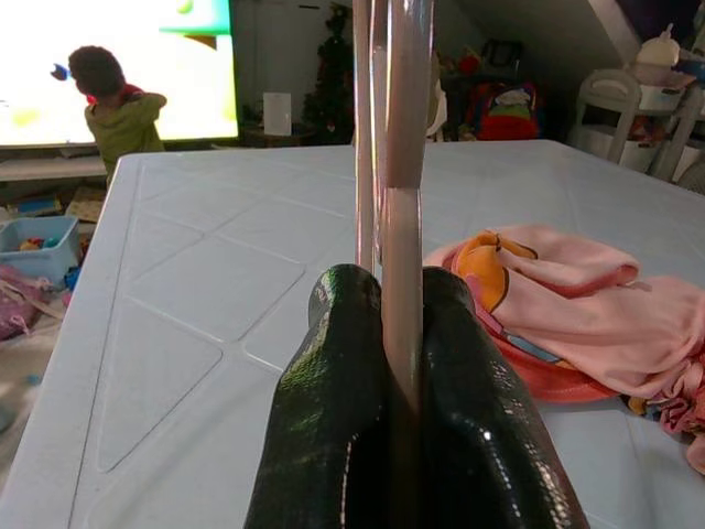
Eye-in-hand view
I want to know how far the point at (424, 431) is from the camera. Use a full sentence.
From the lens, the point at (424, 431) is about 2.5 inches away.
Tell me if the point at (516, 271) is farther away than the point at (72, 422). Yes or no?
Yes
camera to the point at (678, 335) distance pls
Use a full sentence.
From where the picture was taken, the point at (678, 335) is about 9.9 inches away.
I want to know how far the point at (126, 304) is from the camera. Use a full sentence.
The image puts the point at (126, 304) at a depth of 11.9 inches.
